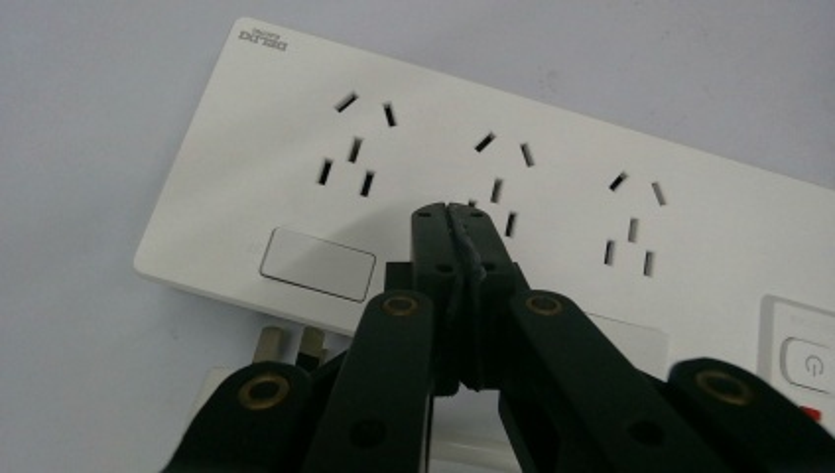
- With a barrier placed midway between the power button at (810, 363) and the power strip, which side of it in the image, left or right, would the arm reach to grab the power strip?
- left
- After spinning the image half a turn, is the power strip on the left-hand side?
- yes
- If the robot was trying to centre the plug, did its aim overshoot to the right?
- yes
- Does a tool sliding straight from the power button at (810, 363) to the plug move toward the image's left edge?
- yes
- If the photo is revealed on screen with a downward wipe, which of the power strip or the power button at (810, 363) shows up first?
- the power strip
